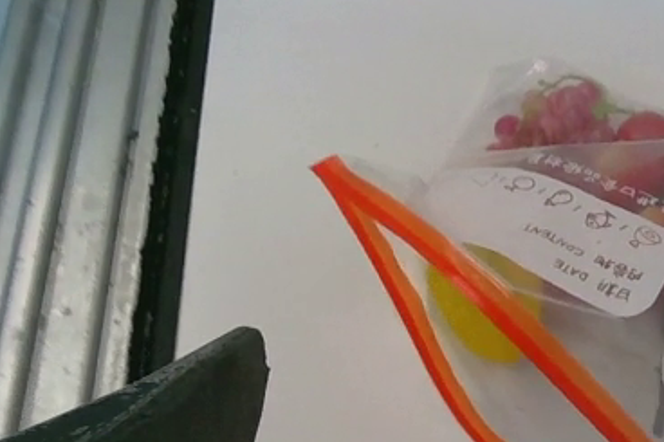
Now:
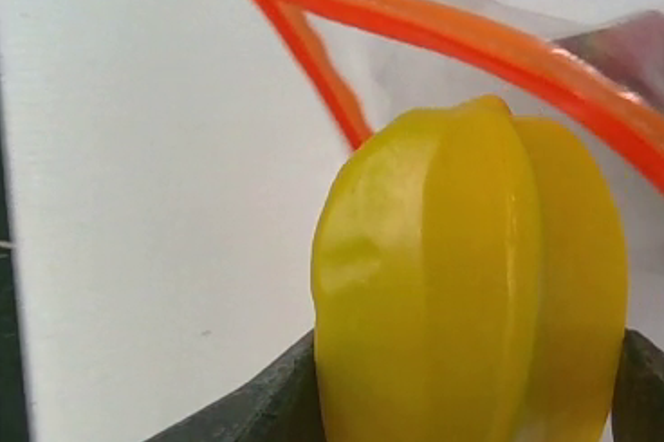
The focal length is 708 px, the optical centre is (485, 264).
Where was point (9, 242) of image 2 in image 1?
hidden
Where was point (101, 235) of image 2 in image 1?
hidden
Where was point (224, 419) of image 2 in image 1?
on the gripper
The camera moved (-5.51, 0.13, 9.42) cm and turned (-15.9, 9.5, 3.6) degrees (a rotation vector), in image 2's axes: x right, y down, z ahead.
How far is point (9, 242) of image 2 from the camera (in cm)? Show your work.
Same point in image 1: hidden, so can't triangulate
Depth by eye ≈ 22.5 cm
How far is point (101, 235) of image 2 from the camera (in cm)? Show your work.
Same point in image 1: hidden, so can't triangulate
Depth by eye ≈ 23.3 cm
